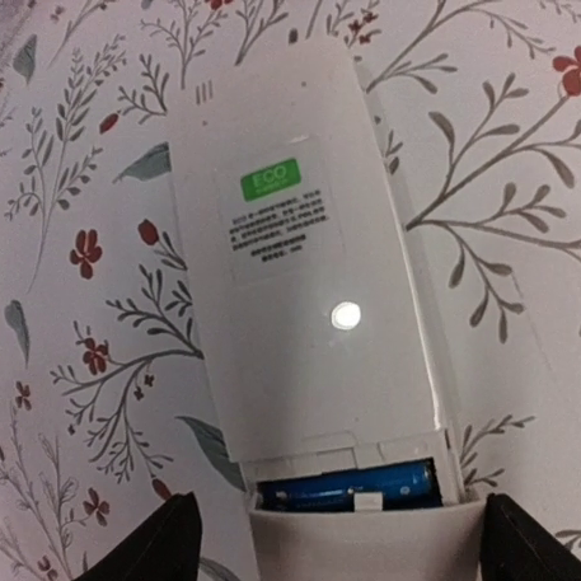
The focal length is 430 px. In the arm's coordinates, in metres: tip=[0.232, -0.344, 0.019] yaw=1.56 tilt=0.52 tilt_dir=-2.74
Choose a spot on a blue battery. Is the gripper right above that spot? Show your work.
Blue battery: pixel (408, 486)
Spot straight below the gripper: (339, 522)
Offset right in the image ≈ 0.016 m
Offset up in the image ≈ 0.009 m
Image right, in the arm's axes = (cos(yaw), sin(yaw)) = (cos(1.56), sin(1.56)) = (0.011, 1.000)
Image up, in the arm's axes = (-sin(yaw), cos(yaw)) = (-1.000, 0.011)
Move = offset right · image right + offset up · image up = 0.016 · (0.011, 1.000) + 0.009 · (-1.000, 0.011) = (-0.009, 0.016) m
Goal = tip + move = (0.232, -0.344) + (-0.009, 0.016) = (0.223, -0.328) m
Distance to move = √((-0.009)² + 0.016²) = 0.018 m
Lined up (within 0.02 m)? 0.018 < 0.02, so yes
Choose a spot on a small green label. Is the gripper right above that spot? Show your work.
Small green label: pixel (279, 177)
Spot straight below the gripper: (339, 522)
Offset right in the image ≈ -0.015 m
Offset up in the image ≈ 0.081 m
Image right, in the arm's axes = (cos(yaw), sin(yaw)) = (cos(1.56), sin(1.56)) = (0.011, 1.000)
Image up, in the arm's axes = (-sin(yaw), cos(yaw)) = (-1.000, 0.011)
Move = offset right · image right + offset up · image up = -0.015 · (0.011, 1.000) + 0.081 · (-1.000, 0.011) = (-0.081, -0.014) m
Goal = tip + move = (0.232, -0.344) + (-0.081, -0.014) = (0.151, -0.358) m
Distance to move = √((-0.081)² + (-0.014)²) = 0.082 m
Lined up (within 0.02 m)? 0.082 ≥ 0.02, so no
